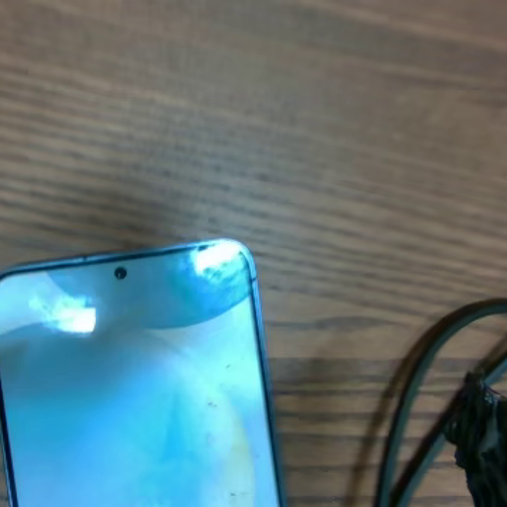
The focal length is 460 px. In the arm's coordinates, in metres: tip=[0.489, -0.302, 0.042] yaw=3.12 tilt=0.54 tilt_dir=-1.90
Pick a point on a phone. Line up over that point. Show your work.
Phone: at (126, 335)
Going straight down, the gripper lands at: (183, 380)
Gap right in the picture ≈ -0.016 m
Gap up in the picture ≈ 0.013 m
Picture right, in the arm's axes = (cos(yaw), sin(yaw)) = (cos(3.12), sin(3.12)) = (-1.000, 0.022)
Picture up, in the arm's axes = (-sin(yaw), cos(yaw)) = (-0.022, -1.000)
Move = gap right × picture right + gap up × picture up = -0.016 × (-1.000, 0.022) + 0.013 × (-0.022, -1.000) = (0.016, -0.013) m
Target = tip + move = (0.489, -0.302) + (0.016, -0.013) = (0.505, -0.315) m
Distance to move = √(0.016² + (-0.013)²) = 0.021 m
Lined up already (within 0.02 m)? 0.021 ≥ 0.02, so no
